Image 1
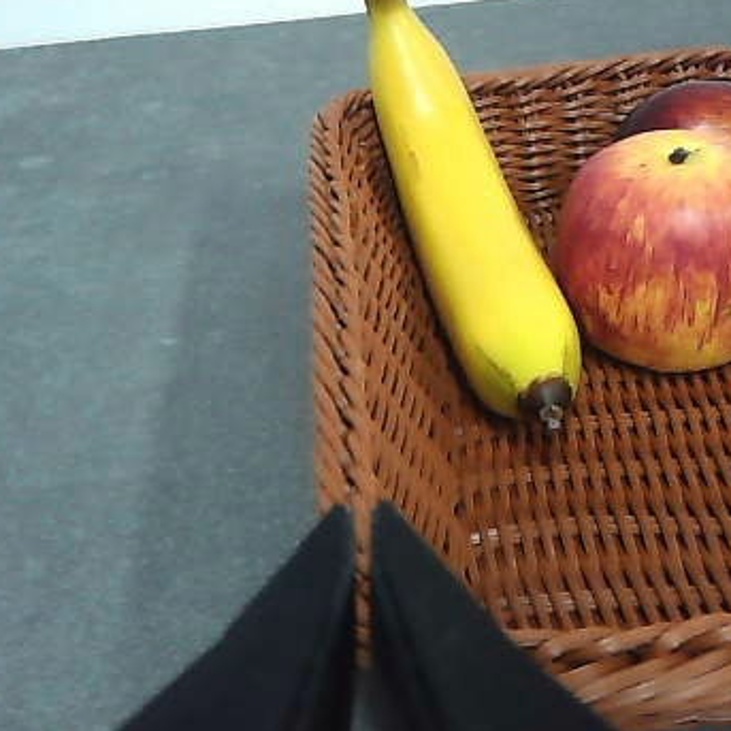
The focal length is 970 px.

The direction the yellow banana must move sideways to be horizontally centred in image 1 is left.
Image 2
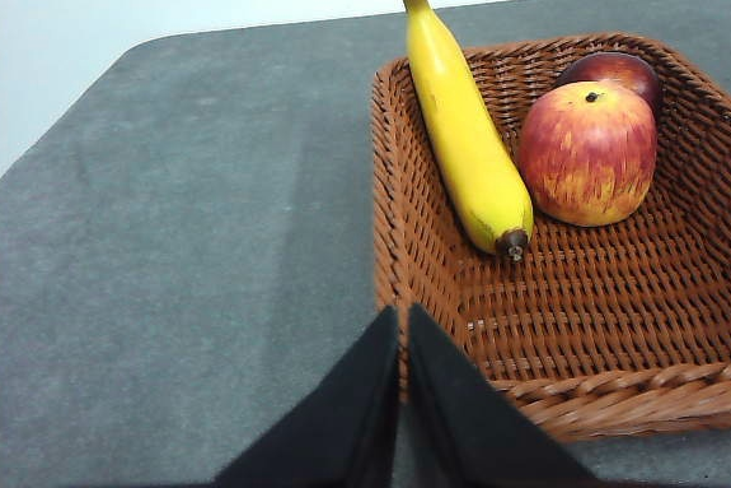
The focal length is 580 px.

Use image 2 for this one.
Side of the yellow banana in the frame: right.
